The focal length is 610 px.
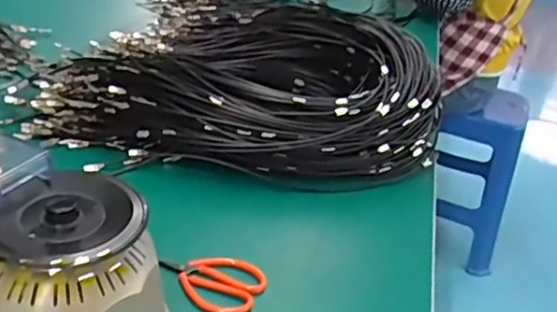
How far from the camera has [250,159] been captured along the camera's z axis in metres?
0.781

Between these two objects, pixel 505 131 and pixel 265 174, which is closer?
pixel 265 174

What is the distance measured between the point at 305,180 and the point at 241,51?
336 mm

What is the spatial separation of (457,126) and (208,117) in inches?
51.49

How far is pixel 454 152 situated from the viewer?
2.012m

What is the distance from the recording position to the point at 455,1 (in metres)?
1.563

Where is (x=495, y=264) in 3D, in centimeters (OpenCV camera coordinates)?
(66.5, 33.4, 190.4)

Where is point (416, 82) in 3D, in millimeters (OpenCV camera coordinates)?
(192, -103, 865)

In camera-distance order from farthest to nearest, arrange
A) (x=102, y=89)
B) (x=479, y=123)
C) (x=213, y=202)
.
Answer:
(x=479, y=123) > (x=102, y=89) > (x=213, y=202)

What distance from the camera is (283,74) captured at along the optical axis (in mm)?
1032

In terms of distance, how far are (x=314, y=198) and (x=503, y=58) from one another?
117.2 centimetres

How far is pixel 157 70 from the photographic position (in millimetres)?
807

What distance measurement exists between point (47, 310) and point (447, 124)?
1.702 metres

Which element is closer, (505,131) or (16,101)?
(16,101)

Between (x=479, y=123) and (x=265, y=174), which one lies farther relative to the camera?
(x=479, y=123)

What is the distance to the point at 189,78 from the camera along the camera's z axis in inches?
31.33

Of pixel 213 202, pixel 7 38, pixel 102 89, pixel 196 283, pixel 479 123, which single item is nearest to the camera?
pixel 196 283

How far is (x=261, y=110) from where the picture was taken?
77.9 cm

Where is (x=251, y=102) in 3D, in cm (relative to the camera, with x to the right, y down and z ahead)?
(-3.5, -6.9, 78.8)

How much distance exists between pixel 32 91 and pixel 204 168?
307 mm

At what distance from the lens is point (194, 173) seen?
77.7 centimetres

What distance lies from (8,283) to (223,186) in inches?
15.08

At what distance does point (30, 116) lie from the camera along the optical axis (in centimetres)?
83.8
